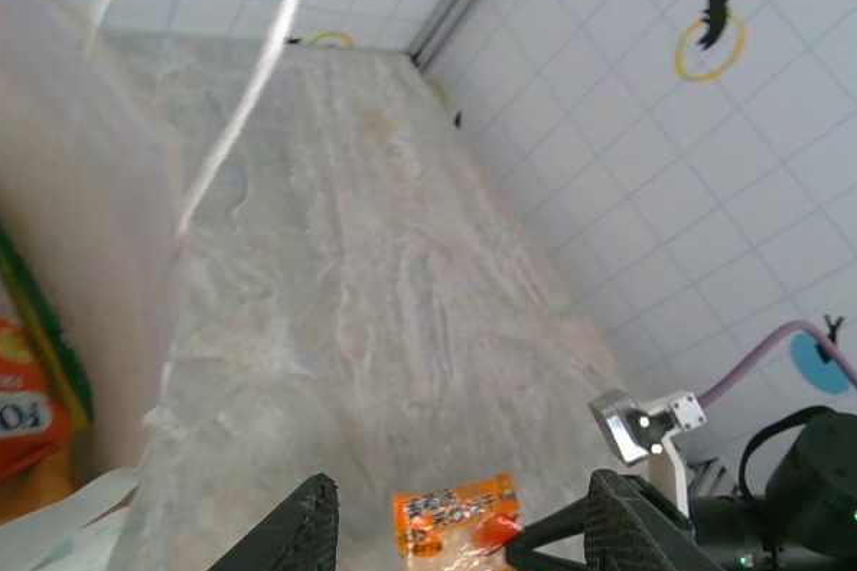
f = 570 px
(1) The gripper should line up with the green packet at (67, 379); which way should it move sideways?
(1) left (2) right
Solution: 1
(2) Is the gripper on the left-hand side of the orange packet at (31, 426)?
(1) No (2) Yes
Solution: 1
